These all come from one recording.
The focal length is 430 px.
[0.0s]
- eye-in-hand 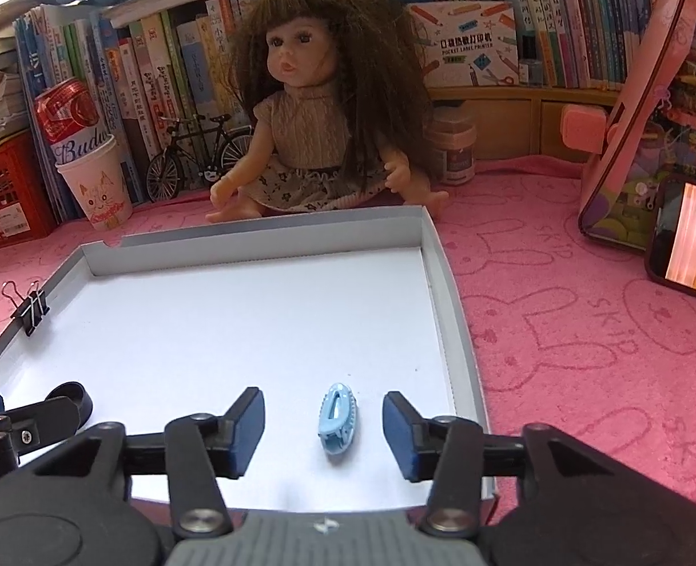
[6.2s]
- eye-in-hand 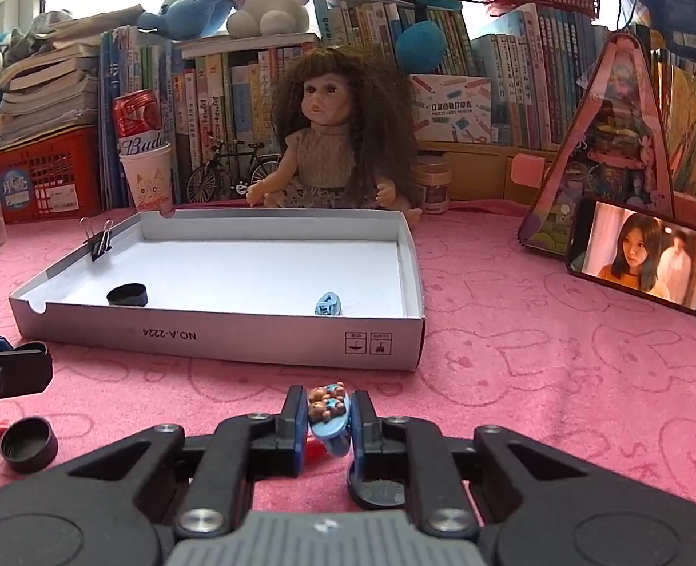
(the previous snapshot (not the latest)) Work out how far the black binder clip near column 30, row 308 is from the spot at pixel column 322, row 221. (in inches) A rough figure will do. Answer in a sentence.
The segment joining the black binder clip near column 30, row 308 and the spot at pixel column 322, row 221 has a length of 9 in.
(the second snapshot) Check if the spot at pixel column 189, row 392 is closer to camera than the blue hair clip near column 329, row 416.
no
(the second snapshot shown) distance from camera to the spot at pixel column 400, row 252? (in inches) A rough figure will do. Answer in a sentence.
The distance between the lens and the spot at pixel column 400, row 252 is 16 in.
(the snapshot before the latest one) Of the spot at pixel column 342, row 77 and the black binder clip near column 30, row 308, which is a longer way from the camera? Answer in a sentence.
Of the pair the spot at pixel column 342, row 77 and the black binder clip near column 30, row 308, the one farther out is the spot at pixel column 342, row 77.
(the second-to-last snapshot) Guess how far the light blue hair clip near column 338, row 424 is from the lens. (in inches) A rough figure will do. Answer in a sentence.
From the lens, the light blue hair clip near column 338, row 424 is about 7 in away.
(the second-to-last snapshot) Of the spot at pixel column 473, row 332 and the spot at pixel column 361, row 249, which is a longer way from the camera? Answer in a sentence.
Given the spot at pixel column 473, row 332 and the spot at pixel column 361, row 249, the farther one from the lens is the spot at pixel column 361, row 249.
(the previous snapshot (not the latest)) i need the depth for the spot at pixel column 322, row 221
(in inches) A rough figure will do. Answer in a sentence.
The spot at pixel column 322, row 221 lies at roughly 12 in from the camera.
